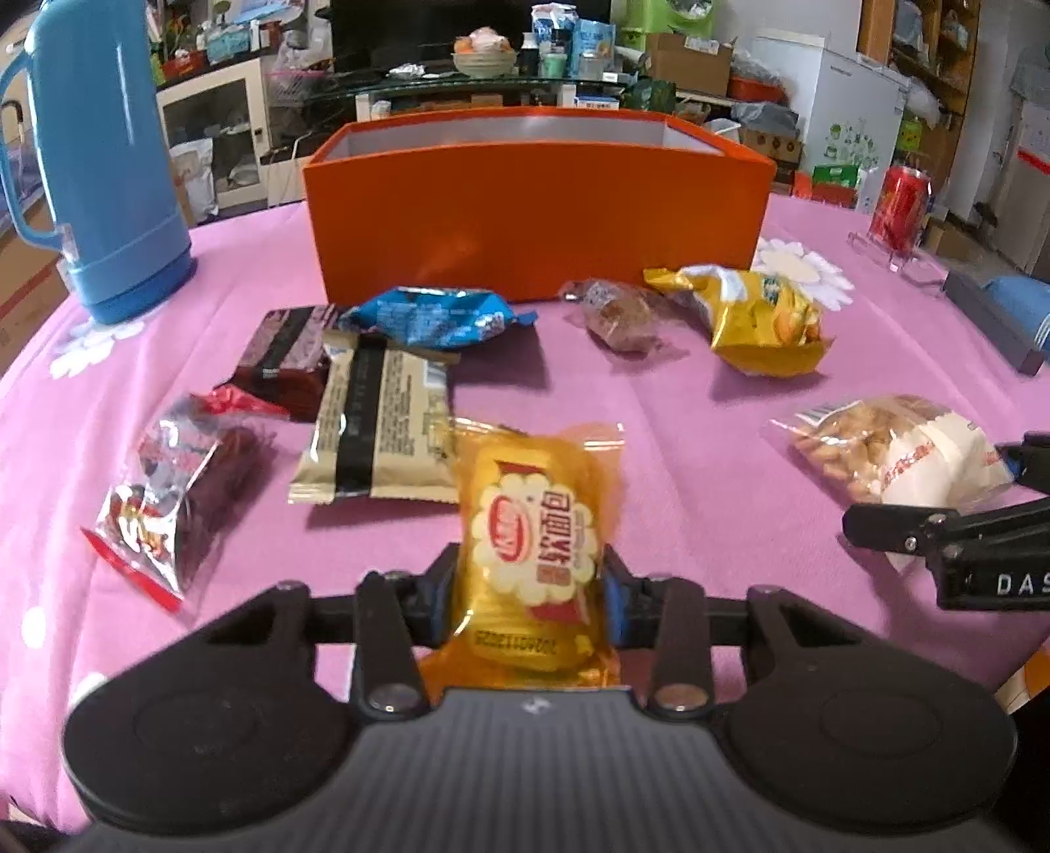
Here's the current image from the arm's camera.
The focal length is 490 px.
The arm nudges the dark red wrapper located at (288, 361) directly toward the yellow bread packet located at (531, 525). In which image direction does the dark red wrapper located at (288, 361) move, left or right? Right
A laser rangefinder at the camera fires one pulse that strikes both the yellow bread packet located at (531, 525) and the blue wrapper located at (440, 315). Does the reflection off the yellow bread packet located at (531, 525) come back later? No
